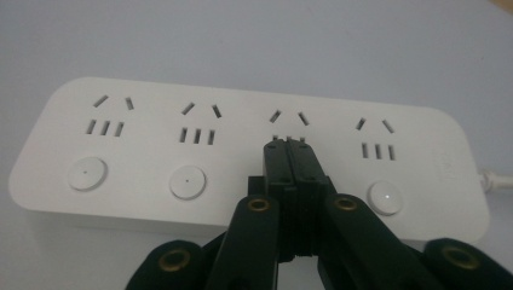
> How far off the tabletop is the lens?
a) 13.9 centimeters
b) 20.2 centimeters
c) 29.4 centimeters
a)
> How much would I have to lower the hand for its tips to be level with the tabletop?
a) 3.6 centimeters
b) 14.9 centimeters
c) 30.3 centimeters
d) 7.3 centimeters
a)
